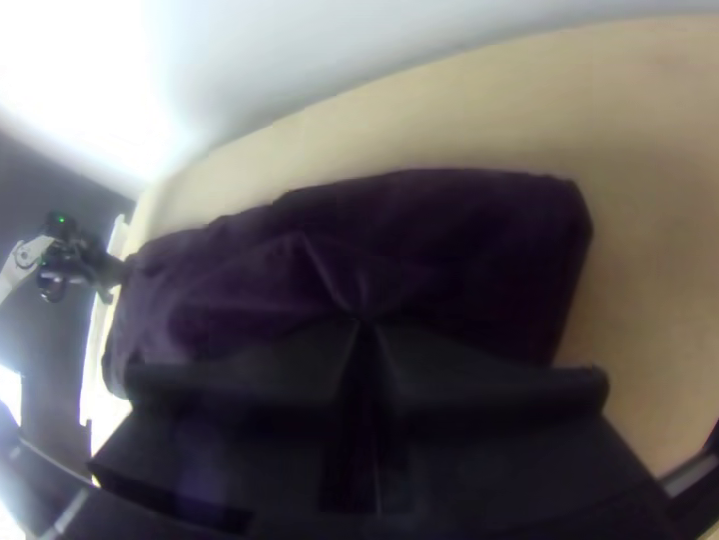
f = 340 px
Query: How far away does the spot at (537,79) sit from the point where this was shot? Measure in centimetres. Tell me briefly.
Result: 14.5 cm, roughly.
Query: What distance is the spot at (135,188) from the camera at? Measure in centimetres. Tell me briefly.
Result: Close to 118.3 cm.
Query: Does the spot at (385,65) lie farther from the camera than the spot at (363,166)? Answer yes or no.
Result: yes
